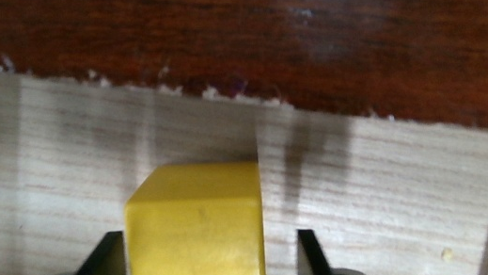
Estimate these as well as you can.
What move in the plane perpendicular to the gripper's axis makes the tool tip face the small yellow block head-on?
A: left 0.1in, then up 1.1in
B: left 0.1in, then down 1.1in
A
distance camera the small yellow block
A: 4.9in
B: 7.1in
A
